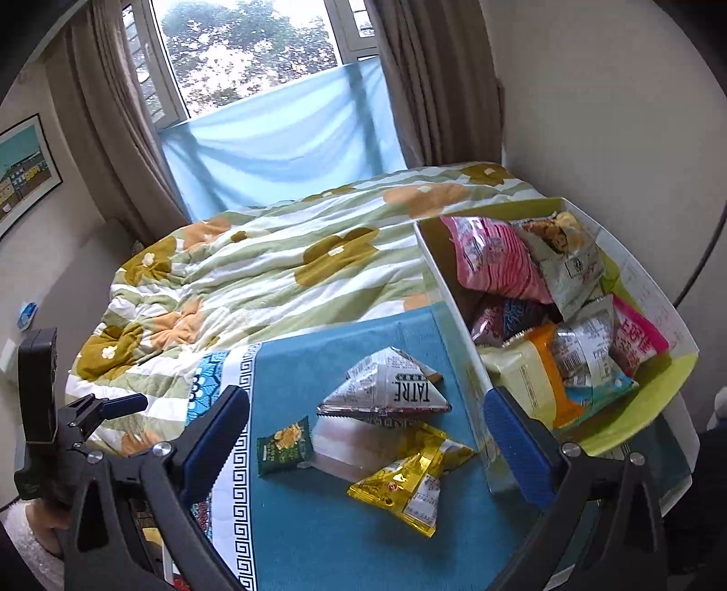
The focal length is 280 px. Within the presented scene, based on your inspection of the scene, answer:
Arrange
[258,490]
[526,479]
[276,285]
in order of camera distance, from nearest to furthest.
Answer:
[526,479] < [258,490] < [276,285]

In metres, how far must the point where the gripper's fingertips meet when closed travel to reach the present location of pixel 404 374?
0.124

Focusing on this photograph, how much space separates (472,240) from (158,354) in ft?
3.114

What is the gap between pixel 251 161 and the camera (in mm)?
1248

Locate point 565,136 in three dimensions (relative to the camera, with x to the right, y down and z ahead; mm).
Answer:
(791, -681, 716)

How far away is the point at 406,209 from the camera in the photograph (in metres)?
0.916

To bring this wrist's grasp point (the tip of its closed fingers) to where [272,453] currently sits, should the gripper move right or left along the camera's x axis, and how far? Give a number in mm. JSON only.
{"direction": "left", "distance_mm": 110}

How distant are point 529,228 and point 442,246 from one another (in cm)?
12.0

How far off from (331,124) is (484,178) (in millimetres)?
813

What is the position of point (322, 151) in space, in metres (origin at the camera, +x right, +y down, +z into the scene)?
(-0.219, -0.836, 1.299)

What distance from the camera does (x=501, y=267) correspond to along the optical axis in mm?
249

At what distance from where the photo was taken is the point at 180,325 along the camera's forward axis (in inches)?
32.33

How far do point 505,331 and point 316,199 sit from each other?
3.467 ft

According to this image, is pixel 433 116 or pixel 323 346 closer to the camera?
pixel 323 346

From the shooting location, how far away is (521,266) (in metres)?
0.245

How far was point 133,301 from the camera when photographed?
0.816 meters

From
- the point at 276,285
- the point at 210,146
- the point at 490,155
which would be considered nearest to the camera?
the point at 276,285

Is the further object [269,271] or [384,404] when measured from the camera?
[269,271]

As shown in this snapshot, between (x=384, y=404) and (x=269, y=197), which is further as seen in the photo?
(x=269, y=197)

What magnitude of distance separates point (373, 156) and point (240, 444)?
4.874 ft

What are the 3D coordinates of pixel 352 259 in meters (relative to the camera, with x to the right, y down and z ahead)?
(-0.031, -0.145, 0.801)

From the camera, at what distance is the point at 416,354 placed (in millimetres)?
365

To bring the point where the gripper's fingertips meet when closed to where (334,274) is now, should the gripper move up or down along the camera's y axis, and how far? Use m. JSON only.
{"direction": "up", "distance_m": 0.136}

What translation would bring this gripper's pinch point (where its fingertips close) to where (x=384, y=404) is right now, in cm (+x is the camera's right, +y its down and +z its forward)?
(1.7, 4.8, 11.0)

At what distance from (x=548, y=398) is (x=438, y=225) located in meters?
0.236

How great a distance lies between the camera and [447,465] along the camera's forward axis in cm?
23.6

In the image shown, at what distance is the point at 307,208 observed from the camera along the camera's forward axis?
1076mm
